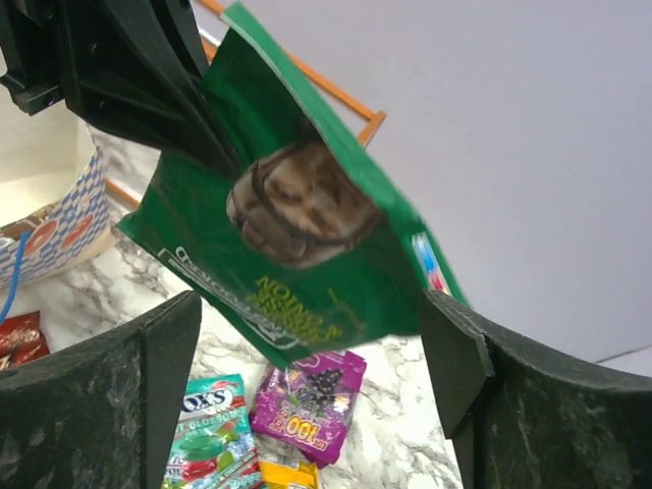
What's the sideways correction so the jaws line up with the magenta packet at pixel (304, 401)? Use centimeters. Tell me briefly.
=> I'd say 2.4 centimeters left.
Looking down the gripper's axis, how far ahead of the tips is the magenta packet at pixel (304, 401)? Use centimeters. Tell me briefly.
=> The magenta packet at pixel (304, 401): 10.4 centimeters.
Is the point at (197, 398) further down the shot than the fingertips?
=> Yes.
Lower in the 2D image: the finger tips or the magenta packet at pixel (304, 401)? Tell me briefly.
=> The magenta packet at pixel (304, 401) is lower in the 2D image.
